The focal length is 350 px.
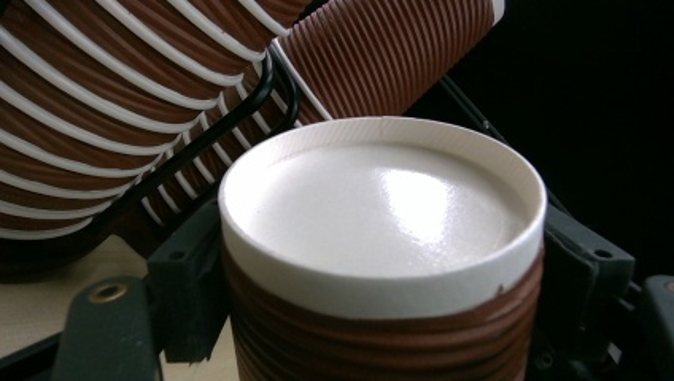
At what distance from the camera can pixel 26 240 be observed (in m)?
0.140

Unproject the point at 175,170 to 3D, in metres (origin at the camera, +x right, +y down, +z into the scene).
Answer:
(-0.074, -0.009, 0.158)

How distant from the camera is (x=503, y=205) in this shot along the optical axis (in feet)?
0.268

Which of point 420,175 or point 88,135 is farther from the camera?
point 88,135

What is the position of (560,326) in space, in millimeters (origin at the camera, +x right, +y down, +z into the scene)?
(48, 29, 74)

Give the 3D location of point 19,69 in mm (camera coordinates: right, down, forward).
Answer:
(-92, -35, 99)

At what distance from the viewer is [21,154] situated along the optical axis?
11.3 centimetres

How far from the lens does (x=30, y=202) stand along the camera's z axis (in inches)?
4.98

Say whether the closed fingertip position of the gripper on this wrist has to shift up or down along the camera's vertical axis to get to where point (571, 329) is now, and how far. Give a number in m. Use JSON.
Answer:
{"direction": "down", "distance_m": 0.021}

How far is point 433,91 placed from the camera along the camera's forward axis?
49.02 inches

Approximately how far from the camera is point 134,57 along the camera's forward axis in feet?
0.345

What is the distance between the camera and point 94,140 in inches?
4.64

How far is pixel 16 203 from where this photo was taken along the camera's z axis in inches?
4.93

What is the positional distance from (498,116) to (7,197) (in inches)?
49.22

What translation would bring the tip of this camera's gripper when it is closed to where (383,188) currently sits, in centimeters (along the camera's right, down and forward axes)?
(0.2, -0.8, -2.6)

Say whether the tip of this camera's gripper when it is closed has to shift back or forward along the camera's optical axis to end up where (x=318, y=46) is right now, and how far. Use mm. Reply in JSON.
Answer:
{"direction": "forward", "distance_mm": 65}

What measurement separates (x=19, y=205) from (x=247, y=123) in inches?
3.88

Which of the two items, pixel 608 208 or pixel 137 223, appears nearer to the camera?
pixel 137 223

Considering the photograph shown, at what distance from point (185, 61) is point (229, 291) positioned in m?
0.079

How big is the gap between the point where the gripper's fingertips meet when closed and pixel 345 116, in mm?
86

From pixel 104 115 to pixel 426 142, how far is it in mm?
107

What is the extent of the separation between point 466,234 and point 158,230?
0.180m

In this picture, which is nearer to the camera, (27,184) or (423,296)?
(423,296)

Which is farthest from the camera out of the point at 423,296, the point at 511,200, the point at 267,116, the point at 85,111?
the point at 267,116

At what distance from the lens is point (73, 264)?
0.533ft

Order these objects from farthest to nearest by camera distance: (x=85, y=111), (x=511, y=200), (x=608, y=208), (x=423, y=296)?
(x=608, y=208) → (x=85, y=111) → (x=511, y=200) → (x=423, y=296)

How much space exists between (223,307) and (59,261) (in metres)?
0.118
